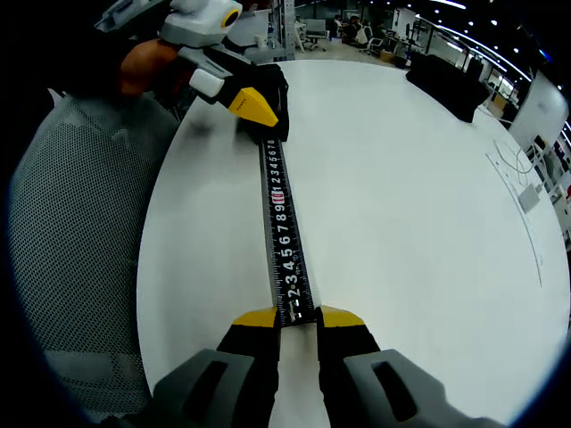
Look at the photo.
Prompt: depth from camera for point (x=178, y=144)
Measure in cm. Tell me briefly.
Response: Depth: 22.9 cm.

Prompt: hey which is further back, the case at (x=275, y=91) or the blade at (x=284, y=232)
Tell me briefly.
Response: The case is farther.

Prompt: Say the depth of point (x=408, y=120). Measure in cm. Tell me briefly.
Response: Approximately 24.4 cm.

Prompt: Is point (x=442, y=126) more in the foreground than point (x=341, y=254)? Answer yes or no.
Response: No.

